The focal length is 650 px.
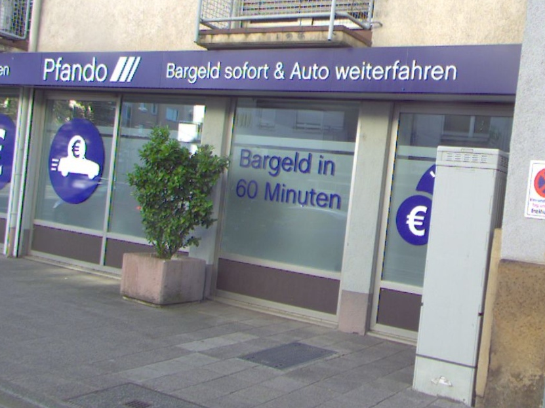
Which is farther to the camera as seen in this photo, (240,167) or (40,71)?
(40,71)

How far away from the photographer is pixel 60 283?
28.2ft

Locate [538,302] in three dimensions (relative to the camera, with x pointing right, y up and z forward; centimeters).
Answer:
(187, -67, 431)

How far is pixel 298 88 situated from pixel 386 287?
223 centimetres

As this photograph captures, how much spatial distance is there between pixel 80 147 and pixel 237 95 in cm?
304

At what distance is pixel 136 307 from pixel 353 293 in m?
2.43

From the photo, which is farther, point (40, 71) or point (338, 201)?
point (40, 71)

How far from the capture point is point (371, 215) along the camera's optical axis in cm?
682

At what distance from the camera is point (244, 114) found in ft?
27.4

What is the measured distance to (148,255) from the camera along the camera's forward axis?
8.01 metres

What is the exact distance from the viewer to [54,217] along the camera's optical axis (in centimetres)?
1023

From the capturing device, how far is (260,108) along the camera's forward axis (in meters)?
9.12

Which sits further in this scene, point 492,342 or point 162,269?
point 162,269

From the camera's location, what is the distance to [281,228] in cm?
781

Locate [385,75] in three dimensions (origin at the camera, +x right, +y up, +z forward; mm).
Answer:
(1117, 1212, 6291)

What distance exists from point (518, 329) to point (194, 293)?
14.0ft

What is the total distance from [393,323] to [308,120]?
153 inches

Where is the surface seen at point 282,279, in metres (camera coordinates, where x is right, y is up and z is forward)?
(0.13, -0.85, 7.56)

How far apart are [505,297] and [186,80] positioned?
4.80m

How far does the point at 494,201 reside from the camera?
4659 millimetres

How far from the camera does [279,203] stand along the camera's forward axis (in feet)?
25.3

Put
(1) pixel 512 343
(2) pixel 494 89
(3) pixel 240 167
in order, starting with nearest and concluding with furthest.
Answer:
(1) pixel 512 343 → (2) pixel 494 89 → (3) pixel 240 167

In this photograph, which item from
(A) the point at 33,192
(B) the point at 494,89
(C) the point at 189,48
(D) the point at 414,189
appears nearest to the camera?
(B) the point at 494,89
